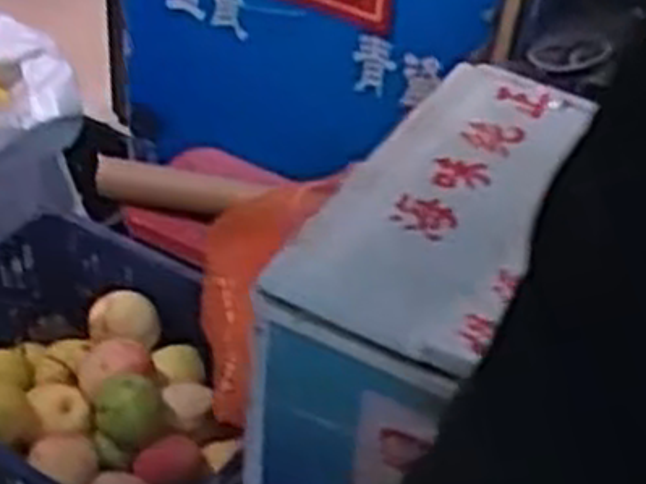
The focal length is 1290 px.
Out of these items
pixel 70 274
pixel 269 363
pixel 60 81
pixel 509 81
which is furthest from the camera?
pixel 60 81

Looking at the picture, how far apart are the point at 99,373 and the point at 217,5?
0.409 m

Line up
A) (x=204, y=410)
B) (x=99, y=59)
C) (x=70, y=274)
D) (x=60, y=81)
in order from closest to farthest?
(x=204, y=410)
(x=70, y=274)
(x=60, y=81)
(x=99, y=59)

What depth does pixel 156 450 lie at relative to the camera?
4.491 ft

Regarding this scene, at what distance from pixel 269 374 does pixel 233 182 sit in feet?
1.380

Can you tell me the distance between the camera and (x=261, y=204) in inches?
53.51

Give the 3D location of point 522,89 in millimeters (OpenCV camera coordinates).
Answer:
(188, -144, 1208)

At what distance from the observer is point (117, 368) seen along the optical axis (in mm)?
1360

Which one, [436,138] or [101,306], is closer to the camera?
[436,138]

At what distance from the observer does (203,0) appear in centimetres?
140.5

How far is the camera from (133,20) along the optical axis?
5.057 ft

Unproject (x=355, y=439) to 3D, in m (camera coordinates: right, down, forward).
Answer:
(0.025, 0.154, 1.009)

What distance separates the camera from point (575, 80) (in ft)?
4.106

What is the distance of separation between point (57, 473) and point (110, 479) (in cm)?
5.6

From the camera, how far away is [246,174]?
1446 millimetres

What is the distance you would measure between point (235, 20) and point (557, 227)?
0.710m

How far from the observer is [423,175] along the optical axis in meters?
1.078

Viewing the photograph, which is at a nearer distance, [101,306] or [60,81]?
[101,306]

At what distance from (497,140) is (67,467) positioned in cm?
53.2

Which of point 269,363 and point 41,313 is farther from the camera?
point 41,313

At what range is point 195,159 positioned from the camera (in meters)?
1.459

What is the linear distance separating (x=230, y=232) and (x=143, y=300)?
13.6 centimetres

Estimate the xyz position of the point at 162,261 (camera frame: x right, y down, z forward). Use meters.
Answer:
(-0.179, 0.022, 1.461)
